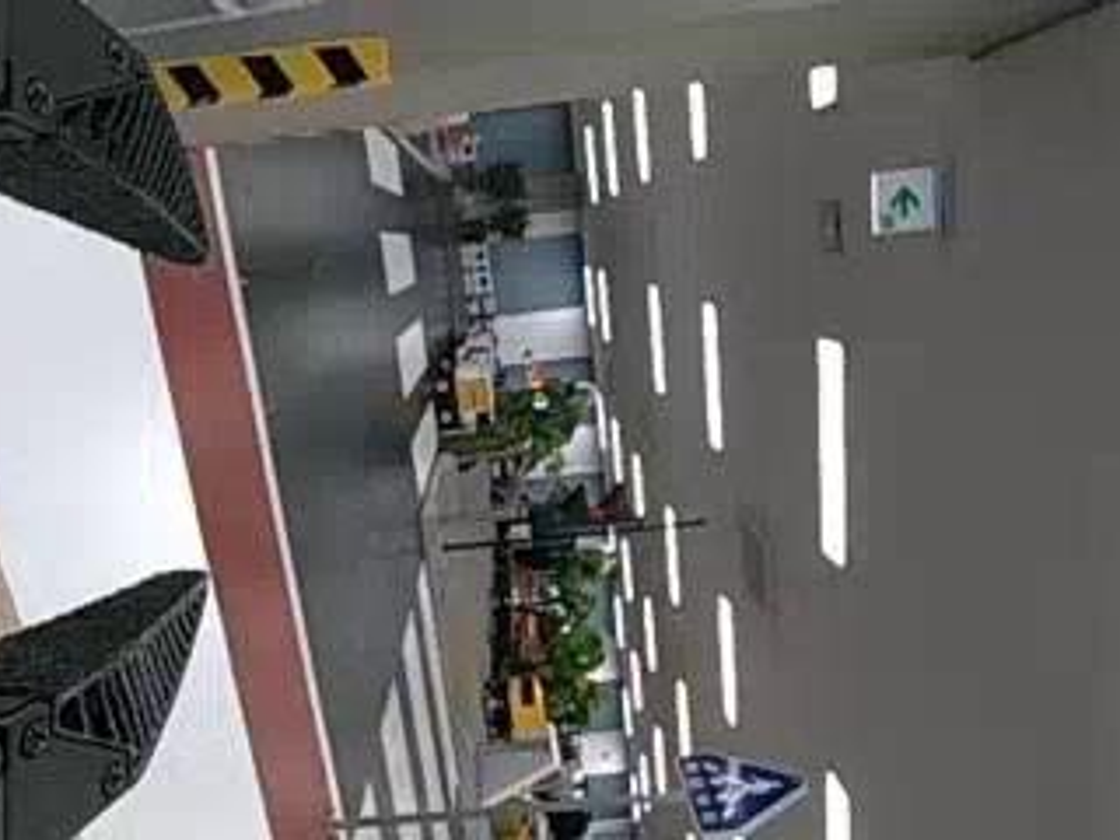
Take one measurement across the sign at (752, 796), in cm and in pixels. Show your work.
Actual size ≈ 45.6 cm
Edges: (687, 796), (803, 796)
Size in the image = 803 - 687 = 116 px
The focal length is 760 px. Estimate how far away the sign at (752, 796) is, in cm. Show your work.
Distance = focal length · actual size / size in the image = 760 · 45.6 / 116 = 298.8 cm
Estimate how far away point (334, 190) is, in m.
4.917
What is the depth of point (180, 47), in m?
1.839
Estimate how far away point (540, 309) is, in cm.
1191.2
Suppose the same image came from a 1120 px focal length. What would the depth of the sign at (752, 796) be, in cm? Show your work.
Distance = focal length · actual size / size in the image = 1120 · 45.6 / 116 = 440.3 cm
